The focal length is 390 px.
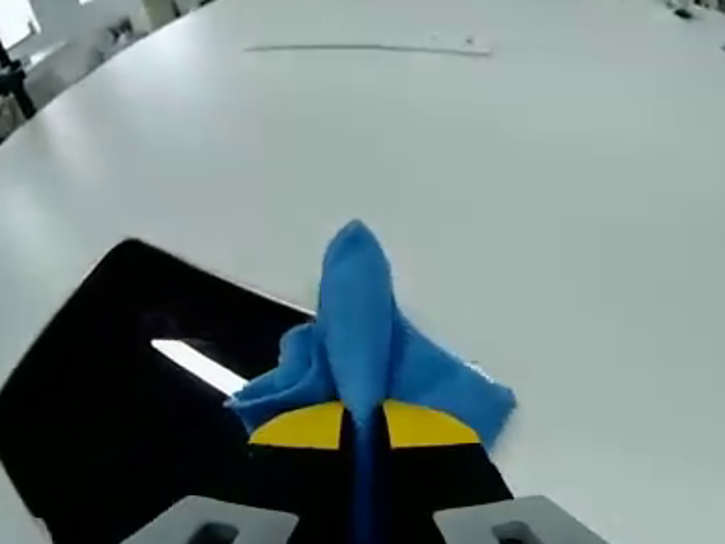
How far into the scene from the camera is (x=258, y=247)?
7.83 inches

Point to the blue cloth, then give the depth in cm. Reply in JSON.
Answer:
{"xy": [369, 331], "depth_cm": 11.9}

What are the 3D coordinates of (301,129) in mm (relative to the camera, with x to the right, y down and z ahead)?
(-43, -101, 267)

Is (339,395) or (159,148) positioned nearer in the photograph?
(339,395)

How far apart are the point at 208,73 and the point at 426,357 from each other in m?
0.419

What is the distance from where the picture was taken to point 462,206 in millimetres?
197

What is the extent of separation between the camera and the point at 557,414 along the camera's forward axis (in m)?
0.125

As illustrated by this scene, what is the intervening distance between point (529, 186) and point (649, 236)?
0.240 ft

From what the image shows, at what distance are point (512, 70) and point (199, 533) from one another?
1.173ft

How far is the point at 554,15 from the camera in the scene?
39.1cm

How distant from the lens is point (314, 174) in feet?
0.759

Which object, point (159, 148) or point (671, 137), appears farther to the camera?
point (159, 148)

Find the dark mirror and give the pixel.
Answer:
(116, 415)

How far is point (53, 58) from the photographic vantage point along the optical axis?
4.731 ft

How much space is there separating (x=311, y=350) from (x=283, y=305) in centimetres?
4.5

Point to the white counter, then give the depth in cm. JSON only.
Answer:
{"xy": [621, 182], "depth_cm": 19.1}

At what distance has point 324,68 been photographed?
337mm

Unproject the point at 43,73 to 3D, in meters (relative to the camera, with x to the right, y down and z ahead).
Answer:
(-1.662, -0.980, 1.357)

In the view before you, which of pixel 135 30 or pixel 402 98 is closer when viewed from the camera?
pixel 402 98

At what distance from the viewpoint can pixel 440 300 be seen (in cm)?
16.5
